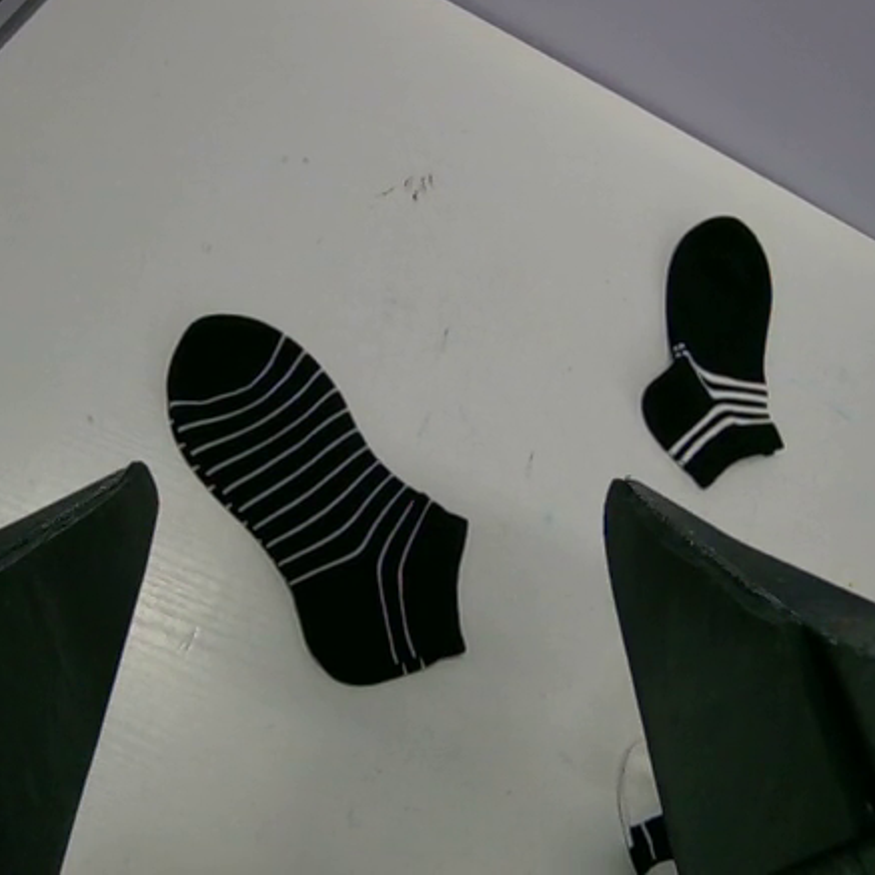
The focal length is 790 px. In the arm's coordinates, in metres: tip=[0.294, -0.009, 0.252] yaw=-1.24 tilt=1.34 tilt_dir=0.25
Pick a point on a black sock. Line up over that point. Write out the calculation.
Black sock: pixel (365, 553)
Spot straight below the gripper: (221, 654)
Gap right in the image: about 0.063 m
Gap up in the image: about 0.051 m
Image right, in the arm's axes = (cos(yaw), sin(yaw)) = (cos(-1.24), sin(-1.24)) = (0.325, -0.946)
Image up, in the arm's axes = (-sin(yaw), cos(yaw)) = (0.946, 0.325)
Move = gap right * image right + gap up * image up = 0.063 * (0.325, -0.946) + 0.051 * (0.946, 0.325) = (0.069, -0.043) m
Goal = tip + move = (0.294, -0.009) + (0.069, -0.043) = (0.363, -0.052) m
Distance to move = sqrt(0.069^2 + (-0.043)^2) = 0.081 m
Lined up to begin with (within 0.02 m)? 0.081 >= 0.02, so no
